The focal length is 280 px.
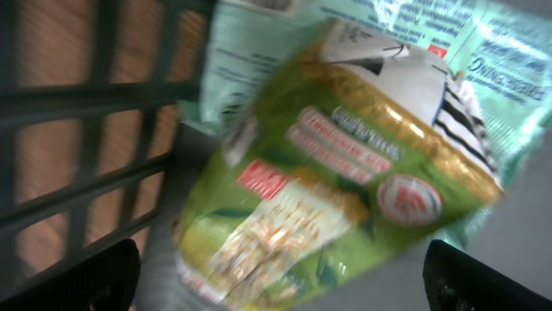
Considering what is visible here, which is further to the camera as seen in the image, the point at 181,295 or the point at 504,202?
the point at 181,295

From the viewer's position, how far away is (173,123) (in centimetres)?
13.1

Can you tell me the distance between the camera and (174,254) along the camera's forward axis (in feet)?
0.600

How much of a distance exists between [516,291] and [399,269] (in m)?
0.086

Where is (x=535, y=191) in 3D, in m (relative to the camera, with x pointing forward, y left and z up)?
(0.111, -0.103, -0.014)

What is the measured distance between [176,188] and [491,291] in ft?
0.449

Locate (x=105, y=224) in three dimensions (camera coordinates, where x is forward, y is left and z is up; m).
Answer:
(0.125, 0.077, -0.031)

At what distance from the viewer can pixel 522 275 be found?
0.122m

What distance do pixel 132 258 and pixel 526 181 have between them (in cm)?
14.9

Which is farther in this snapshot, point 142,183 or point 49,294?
point 142,183

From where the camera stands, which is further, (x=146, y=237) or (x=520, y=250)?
(x=146, y=237)

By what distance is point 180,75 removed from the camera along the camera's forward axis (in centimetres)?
11.9

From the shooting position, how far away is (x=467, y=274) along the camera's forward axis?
0.232 feet

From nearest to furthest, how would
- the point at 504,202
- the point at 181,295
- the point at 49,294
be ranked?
the point at 49,294, the point at 504,202, the point at 181,295

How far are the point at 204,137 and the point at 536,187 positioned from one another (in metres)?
0.143

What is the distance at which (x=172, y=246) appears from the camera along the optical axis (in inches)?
7.06

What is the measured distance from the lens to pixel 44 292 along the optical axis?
60mm

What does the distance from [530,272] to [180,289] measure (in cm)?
19.4

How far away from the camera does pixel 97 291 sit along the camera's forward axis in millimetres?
74

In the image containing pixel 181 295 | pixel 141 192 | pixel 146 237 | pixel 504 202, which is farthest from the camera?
pixel 181 295

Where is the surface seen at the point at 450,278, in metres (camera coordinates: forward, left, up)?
(0.077, -0.048, -0.034)

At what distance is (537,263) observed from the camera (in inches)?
4.66

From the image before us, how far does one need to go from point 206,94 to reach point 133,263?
75 mm
